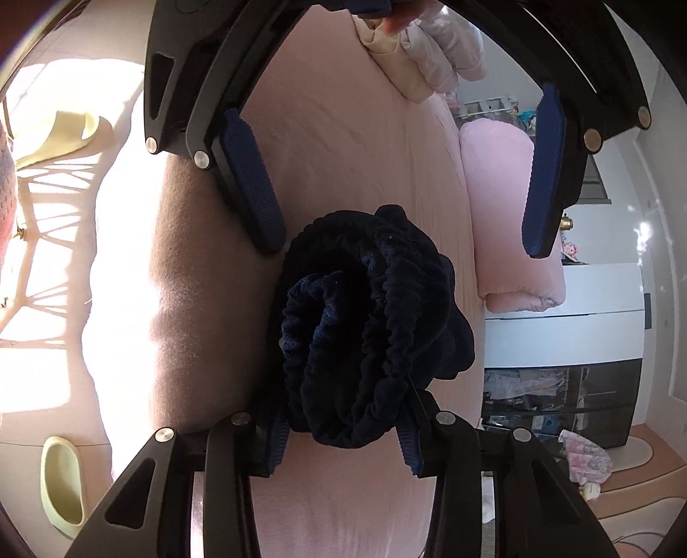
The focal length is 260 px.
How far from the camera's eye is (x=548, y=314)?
166.2 cm

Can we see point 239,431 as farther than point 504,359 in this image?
No

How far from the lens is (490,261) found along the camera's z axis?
895 mm

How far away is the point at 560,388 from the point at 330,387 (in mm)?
2553

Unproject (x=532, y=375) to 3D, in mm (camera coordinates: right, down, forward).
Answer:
(1661, 682, 1787)

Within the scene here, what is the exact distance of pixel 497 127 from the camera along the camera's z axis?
2.701 ft

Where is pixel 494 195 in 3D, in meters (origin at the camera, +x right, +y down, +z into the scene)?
(0.594, -0.395, 0.846)

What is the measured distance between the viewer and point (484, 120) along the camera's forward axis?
2.848 feet

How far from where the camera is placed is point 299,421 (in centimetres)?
9.0

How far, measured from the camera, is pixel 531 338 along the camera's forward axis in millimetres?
1753

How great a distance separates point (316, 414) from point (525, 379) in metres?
2.476

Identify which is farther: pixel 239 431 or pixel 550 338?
pixel 550 338

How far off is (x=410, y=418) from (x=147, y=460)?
80 mm

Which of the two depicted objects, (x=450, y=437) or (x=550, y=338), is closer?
(x=450, y=437)

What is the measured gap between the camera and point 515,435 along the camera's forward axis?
0.190ft

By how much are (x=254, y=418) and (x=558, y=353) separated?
243.9 cm

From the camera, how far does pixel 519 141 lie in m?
0.795

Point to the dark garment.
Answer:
[369,326]
